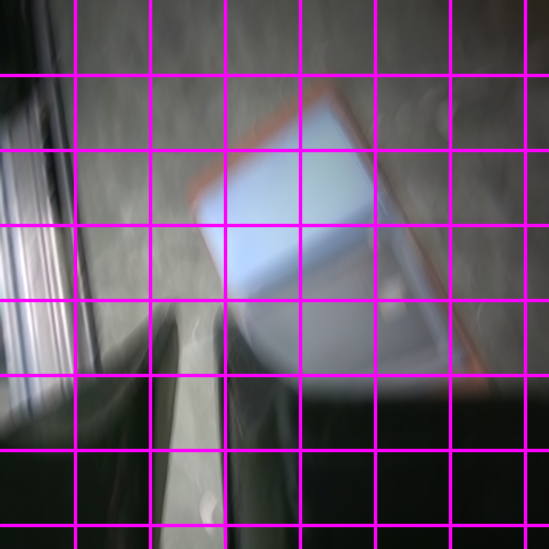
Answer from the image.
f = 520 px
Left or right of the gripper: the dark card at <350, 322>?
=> Right
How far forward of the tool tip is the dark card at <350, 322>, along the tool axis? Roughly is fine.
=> 44 mm
